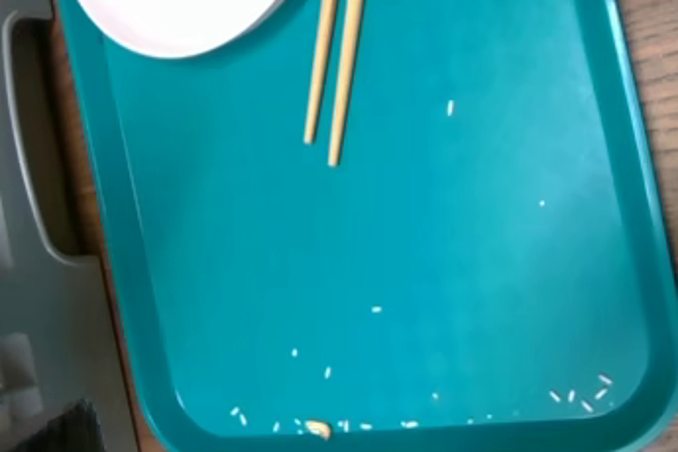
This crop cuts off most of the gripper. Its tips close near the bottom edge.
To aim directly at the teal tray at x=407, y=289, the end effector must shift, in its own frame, down.
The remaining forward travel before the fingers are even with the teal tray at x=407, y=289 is 19.2 cm.
